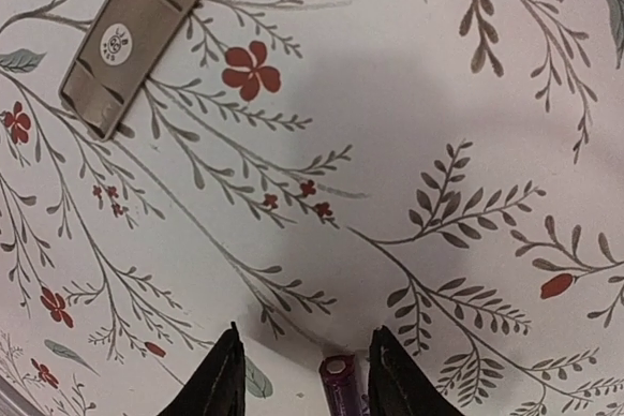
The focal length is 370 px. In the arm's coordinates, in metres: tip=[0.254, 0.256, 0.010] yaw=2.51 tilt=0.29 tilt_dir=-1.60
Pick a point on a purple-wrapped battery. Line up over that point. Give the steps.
Purple-wrapped battery: pixel (338, 370)
Spot straight below the gripper: (307, 335)
Gap right in the image: about 0.010 m
Gap up in the image: about -0.010 m
Image right, in the arm's axes = (cos(yaw), sin(yaw)) = (cos(2.51), sin(2.51)) = (-0.807, 0.590)
Image up, in the arm's axes = (-sin(yaw), cos(yaw)) = (-0.590, -0.807)
Move = gap right * image right + gap up * image up = 0.010 * (-0.807, 0.590) + (-0.010) * (-0.590, -0.807) = (-0.002, 0.014) m
New position = tip + move = (0.254, 0.256) + (-0.002, 0.014) = (0.252, 0.270) m
Length of the move = sqrt((-0.002)^2 + 0.014^2) = 0.014 m
Lined up to begin with (within 0.02 m)? 0.014 < 0.02, so yes
